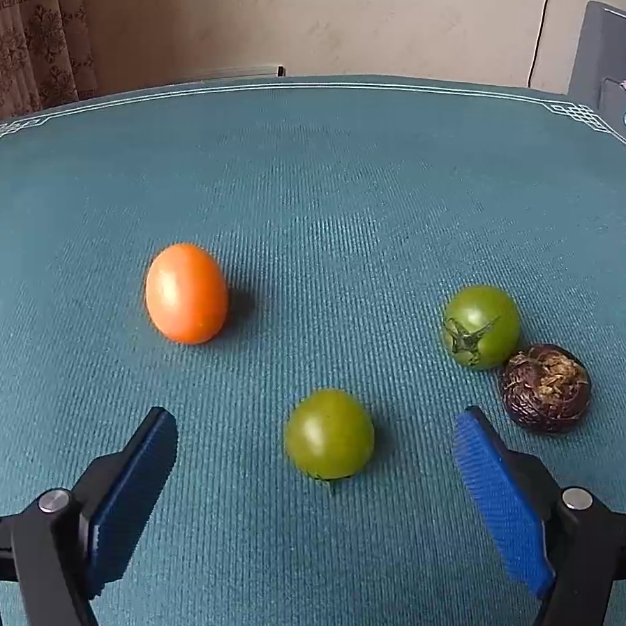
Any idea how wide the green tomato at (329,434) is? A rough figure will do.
0.03 m.

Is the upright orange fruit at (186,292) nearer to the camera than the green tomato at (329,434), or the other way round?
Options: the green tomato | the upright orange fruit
the green tomato

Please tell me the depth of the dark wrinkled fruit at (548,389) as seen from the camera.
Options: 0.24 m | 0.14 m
0.14 m

